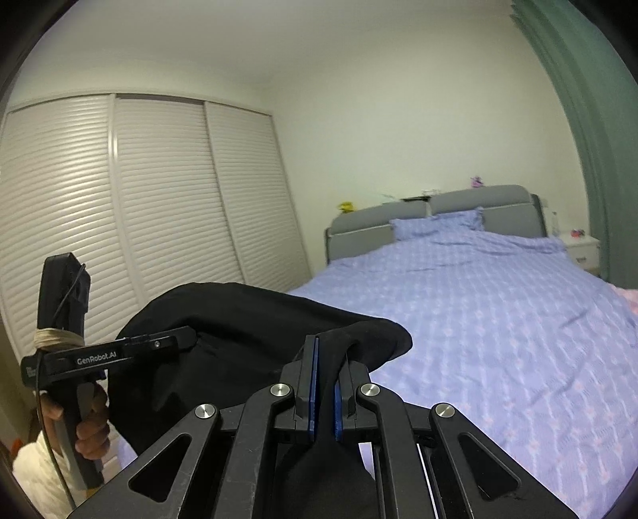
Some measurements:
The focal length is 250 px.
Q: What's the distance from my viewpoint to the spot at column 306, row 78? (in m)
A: 1.99 meters
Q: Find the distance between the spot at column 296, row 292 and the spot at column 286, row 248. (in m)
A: 0.96 meters
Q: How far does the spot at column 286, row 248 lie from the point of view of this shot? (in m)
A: 2.38 meters
